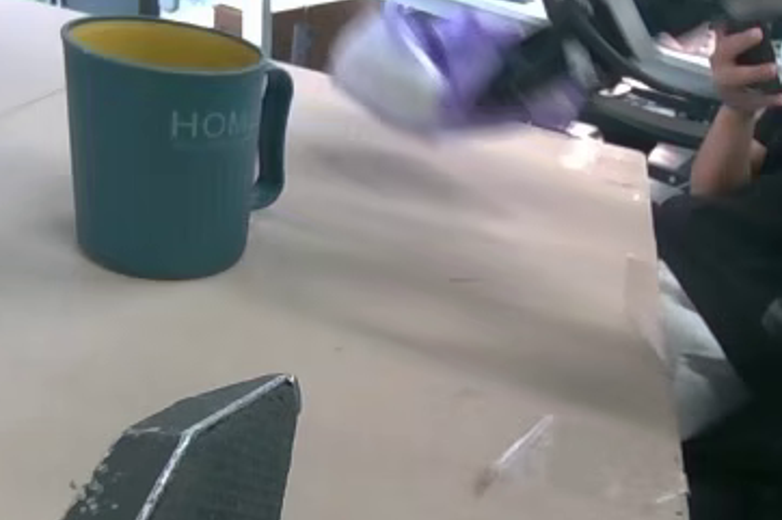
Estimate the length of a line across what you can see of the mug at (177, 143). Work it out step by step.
Real span ≈ 11.4 cm
Edge pixels: (172, 23), (183, 279)
Span in pixels = √((183 − 172)² + (279 − 23)²) = 256 px
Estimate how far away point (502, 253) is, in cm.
46.7
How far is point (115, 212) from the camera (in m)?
0.347
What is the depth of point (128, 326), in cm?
32.9
